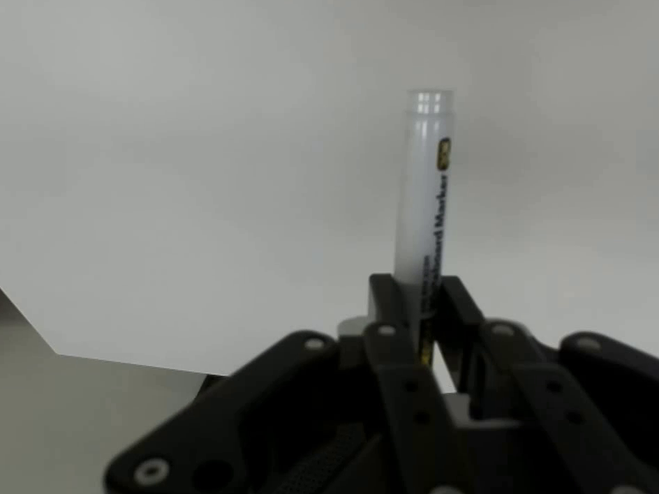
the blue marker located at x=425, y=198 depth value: 14.9 cm
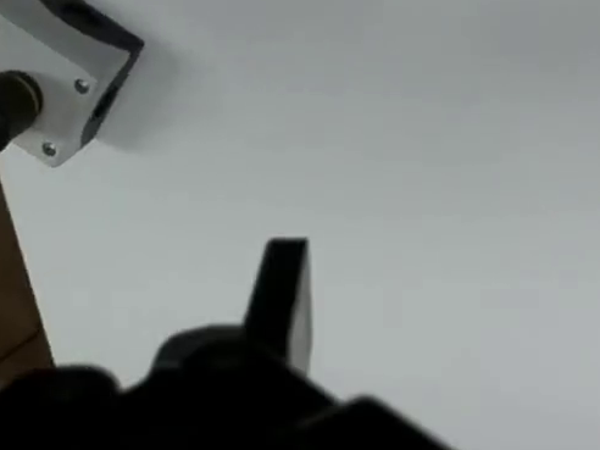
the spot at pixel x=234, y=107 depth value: 54.7 cm
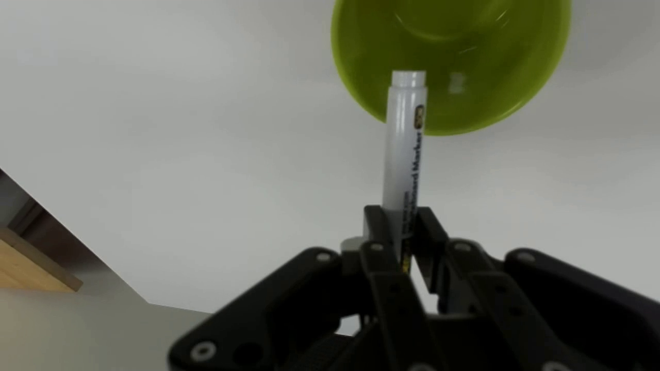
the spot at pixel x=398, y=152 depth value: 14.9 cm
